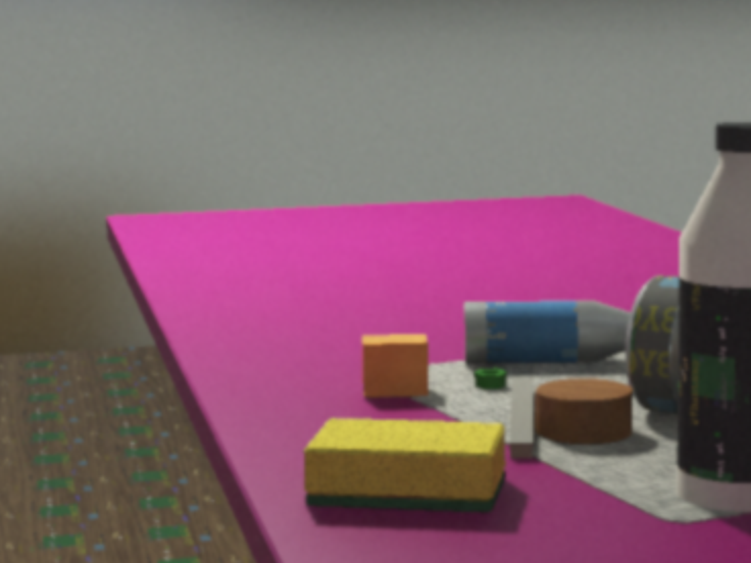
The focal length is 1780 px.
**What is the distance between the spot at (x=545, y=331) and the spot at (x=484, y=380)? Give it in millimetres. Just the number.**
79

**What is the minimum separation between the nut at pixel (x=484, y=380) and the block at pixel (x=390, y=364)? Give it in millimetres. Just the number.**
32

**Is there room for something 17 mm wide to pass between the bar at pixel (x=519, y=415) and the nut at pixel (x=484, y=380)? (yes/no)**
no

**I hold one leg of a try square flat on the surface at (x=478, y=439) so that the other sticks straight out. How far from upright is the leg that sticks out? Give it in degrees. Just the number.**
0

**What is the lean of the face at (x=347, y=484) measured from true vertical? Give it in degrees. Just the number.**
3

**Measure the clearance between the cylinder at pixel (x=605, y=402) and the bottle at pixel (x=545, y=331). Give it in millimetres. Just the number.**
144

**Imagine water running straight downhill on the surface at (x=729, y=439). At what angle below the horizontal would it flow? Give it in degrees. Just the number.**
90

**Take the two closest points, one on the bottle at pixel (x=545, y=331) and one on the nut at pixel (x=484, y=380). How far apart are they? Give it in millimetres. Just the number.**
42

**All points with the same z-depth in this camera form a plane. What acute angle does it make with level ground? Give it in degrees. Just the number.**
80

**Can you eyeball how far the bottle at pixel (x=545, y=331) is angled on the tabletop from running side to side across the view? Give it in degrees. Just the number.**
2

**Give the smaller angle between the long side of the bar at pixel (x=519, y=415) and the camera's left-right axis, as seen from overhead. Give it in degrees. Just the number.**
85

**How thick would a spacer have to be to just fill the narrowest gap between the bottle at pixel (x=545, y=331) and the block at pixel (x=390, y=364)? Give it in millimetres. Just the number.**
56

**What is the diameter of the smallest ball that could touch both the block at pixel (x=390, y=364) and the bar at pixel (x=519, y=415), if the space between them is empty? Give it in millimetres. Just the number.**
55

